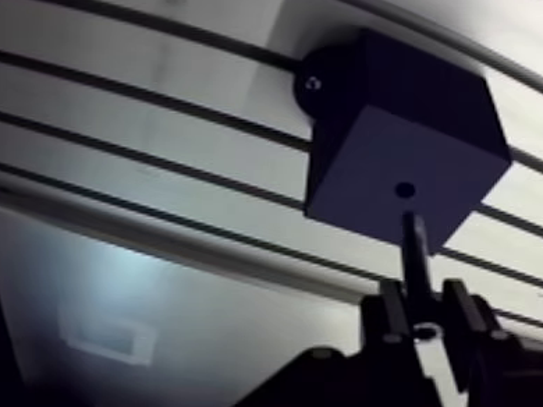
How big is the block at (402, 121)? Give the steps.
Physical size ≈ 10.0 cm
Opposite edges: (357, 233), (429, 55)
Size in the image = √((429 - 357)² + (233 - 55)²) = 192 px
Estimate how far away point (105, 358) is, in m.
0.528
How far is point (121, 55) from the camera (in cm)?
27.0
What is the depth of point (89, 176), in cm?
34.3
